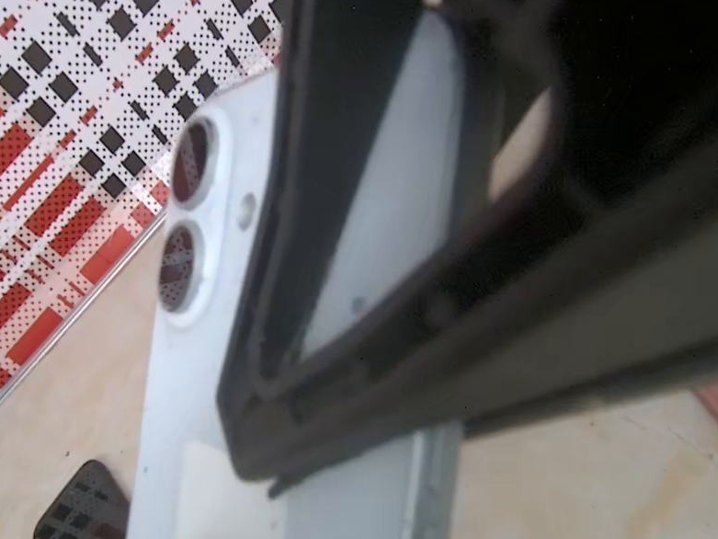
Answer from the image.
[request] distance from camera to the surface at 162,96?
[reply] 63 centimeters
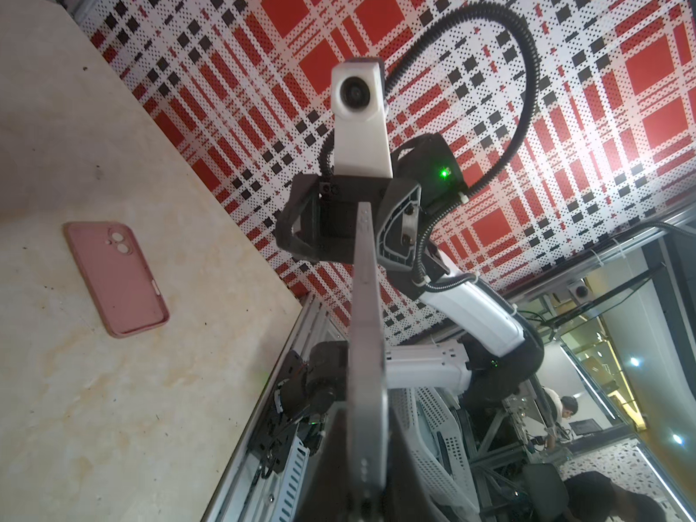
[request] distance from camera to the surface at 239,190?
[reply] 72 centimeters
